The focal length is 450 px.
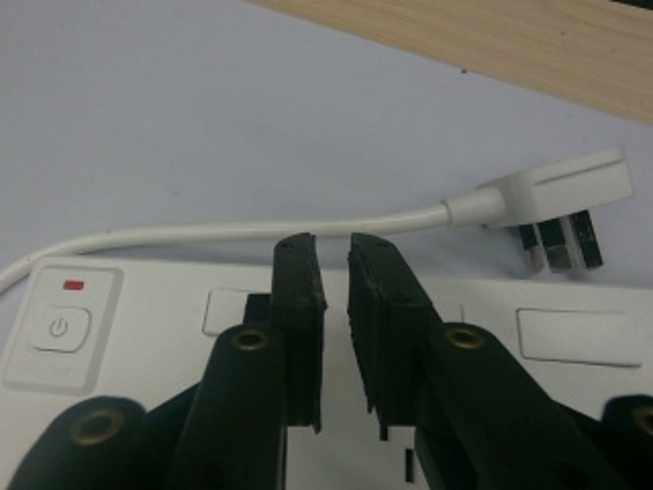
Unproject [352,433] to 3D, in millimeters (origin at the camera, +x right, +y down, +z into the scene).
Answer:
(6, 48, 114)

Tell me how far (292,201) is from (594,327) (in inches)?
4.17

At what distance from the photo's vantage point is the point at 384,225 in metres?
0.14

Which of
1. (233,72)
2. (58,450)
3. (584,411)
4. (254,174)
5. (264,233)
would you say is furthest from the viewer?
(233,72)

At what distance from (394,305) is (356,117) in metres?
0.13

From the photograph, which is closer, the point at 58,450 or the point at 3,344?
the point at 58,450

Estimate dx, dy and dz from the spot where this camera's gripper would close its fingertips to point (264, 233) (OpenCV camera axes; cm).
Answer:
(-2.1, -1.0, 3.6)

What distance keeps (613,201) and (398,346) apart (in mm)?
97

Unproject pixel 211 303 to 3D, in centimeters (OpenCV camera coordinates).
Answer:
(-3.4, 1.7, 13.0)

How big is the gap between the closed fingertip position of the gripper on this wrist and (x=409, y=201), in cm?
7.0

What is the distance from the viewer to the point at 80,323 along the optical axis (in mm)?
127

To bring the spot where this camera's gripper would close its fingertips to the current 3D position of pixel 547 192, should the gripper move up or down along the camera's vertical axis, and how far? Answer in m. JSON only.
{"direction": "up", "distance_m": 0.021}

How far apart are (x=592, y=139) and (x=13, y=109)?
0.836ft

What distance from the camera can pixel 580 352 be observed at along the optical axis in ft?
0.40

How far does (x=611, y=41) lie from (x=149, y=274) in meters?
0.24

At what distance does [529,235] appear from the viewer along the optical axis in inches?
6.03

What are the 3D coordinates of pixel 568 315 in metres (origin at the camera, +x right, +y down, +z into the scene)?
(0.065, 0.019, 0.125)

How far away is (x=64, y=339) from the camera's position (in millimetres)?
125

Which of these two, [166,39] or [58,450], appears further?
[166,39]

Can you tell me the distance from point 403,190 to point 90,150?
13.6cm

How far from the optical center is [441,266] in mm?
160

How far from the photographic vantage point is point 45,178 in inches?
7.18

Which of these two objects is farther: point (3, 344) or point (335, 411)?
point (3, 344)

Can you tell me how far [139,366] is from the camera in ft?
0.40

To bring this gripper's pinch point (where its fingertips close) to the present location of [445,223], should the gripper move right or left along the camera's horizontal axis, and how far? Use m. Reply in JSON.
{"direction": "right", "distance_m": 0.038}

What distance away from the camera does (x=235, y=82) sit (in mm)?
202

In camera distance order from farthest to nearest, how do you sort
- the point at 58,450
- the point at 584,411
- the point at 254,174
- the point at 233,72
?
the point at 233,72 > the point at 254,174 > the point at 584,411 > the point at 58,450
